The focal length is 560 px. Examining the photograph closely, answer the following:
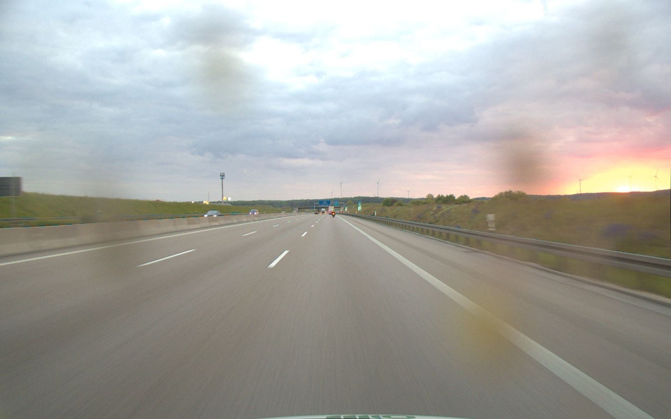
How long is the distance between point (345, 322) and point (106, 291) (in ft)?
16.9

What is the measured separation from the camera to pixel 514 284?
38.5 ft

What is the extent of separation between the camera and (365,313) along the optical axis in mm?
8331

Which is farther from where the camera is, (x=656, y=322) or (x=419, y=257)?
(x=419, y=257)

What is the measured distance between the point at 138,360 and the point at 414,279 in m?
7.82

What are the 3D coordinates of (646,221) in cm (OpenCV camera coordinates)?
(891, 44, 1648)

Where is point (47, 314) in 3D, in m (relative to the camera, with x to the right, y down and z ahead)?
(-4.25, 1.49, 8.17)

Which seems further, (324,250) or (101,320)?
(324,250)

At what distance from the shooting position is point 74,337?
6778mm

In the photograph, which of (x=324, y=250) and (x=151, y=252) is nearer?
(x=151, y=252)

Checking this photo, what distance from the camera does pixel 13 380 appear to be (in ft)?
16.6

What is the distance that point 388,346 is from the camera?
6.30 m

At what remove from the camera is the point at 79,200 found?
79.5 metres

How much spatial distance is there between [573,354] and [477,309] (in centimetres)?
276

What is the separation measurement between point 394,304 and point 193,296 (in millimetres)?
3467

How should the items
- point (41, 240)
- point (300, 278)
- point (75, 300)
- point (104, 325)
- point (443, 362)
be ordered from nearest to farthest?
point (443, 362) → point (104, 325) → point (75, 300) → point (300, 278) → point (41, 240)

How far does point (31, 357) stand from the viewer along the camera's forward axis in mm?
5843

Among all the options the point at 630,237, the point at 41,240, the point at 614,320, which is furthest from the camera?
the point at 41,240

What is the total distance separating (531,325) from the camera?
24.9 ft

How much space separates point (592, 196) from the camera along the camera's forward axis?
843 inches

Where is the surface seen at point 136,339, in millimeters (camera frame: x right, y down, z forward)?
(-2416, 1502, 6677)

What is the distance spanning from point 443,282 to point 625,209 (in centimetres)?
979

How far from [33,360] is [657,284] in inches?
417
